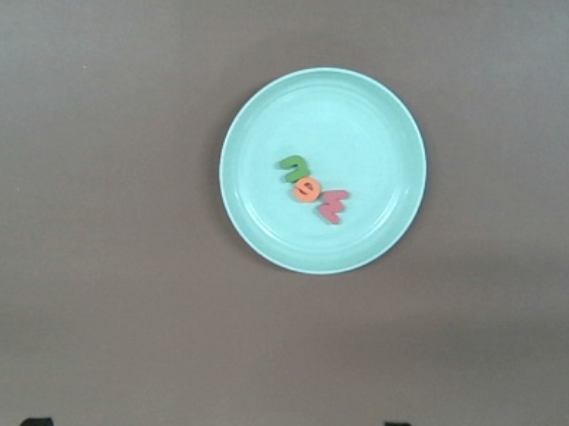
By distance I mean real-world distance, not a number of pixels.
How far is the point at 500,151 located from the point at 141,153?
35.8 cm

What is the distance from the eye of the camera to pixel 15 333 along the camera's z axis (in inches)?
22.85

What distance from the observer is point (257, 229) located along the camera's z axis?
1.823ft

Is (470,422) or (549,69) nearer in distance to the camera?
(549,69)

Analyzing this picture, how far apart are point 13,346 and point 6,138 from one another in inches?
8.74

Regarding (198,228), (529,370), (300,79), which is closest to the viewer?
(300,79)

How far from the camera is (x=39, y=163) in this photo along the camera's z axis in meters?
0.55

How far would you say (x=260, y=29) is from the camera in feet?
1.76

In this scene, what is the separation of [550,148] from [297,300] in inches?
11.68

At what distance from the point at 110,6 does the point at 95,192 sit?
0.18m

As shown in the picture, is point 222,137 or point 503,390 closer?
point 222,137

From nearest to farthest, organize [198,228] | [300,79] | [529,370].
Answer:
1. [300,79]
2. [198,228]
3. [529,370]

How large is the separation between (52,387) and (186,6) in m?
0.42

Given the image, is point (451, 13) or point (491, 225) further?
point (491, 225)

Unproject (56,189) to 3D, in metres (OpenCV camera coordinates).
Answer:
(-0.231, -0.024, 0.556)

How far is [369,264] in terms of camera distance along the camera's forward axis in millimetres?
580

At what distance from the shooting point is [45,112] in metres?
0.54

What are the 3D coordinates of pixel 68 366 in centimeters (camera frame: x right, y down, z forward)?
(-23.5, 16.7, 58.9)

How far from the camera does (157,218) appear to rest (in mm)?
565

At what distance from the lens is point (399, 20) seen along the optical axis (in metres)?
0.54

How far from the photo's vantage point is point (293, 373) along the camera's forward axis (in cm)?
59.9

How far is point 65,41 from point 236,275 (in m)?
0.29

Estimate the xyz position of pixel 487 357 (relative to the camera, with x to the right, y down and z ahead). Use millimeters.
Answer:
(218, 156, 603)
